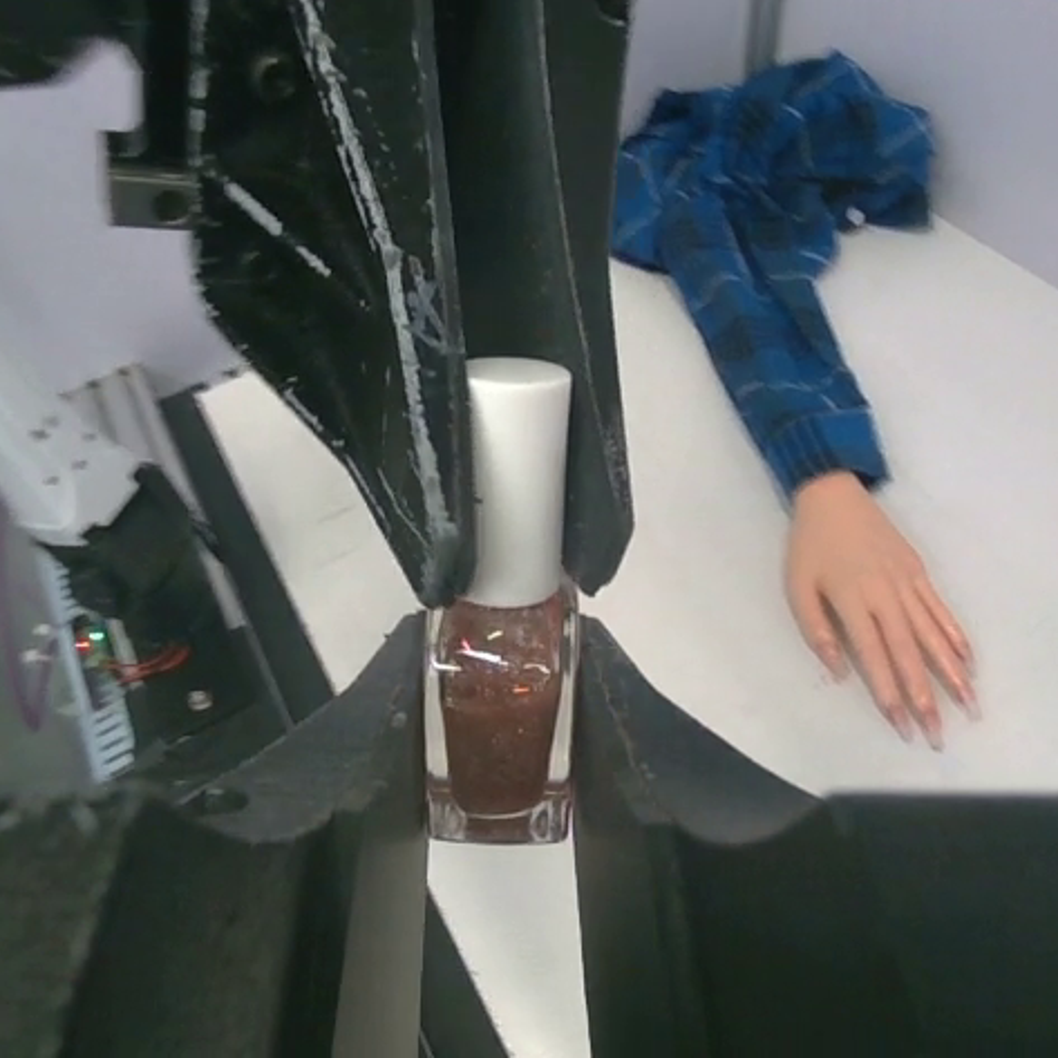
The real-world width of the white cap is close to 1 centimeter.
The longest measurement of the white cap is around 3 centimeters.
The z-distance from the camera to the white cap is 11 centimeters.
